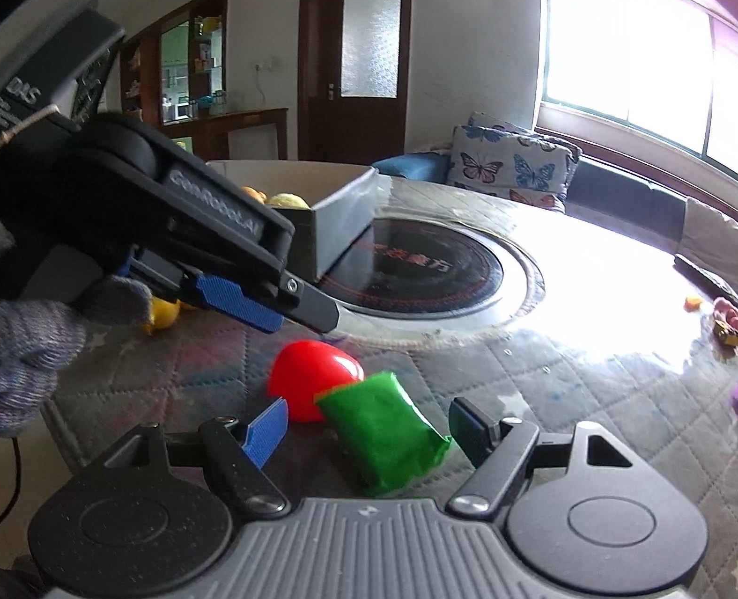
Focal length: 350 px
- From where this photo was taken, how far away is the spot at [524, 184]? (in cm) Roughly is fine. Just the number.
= 146
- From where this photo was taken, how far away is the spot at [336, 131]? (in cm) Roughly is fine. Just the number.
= 241
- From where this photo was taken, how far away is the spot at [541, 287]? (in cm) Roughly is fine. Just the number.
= 33
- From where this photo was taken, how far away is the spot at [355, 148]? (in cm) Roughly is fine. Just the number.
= 239
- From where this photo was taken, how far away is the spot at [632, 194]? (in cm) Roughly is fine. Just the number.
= 138
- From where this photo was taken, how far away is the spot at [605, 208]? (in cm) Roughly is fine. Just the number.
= 148
